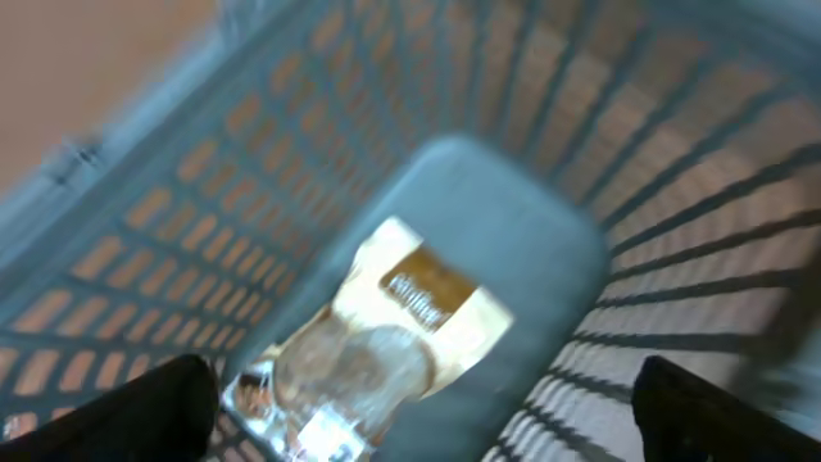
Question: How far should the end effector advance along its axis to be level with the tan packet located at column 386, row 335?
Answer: About 231 mm

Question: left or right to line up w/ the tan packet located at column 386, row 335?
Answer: Left

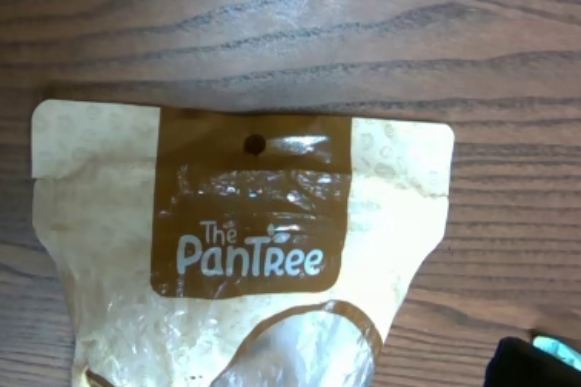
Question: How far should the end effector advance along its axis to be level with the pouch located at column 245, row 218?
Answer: About 80 mm

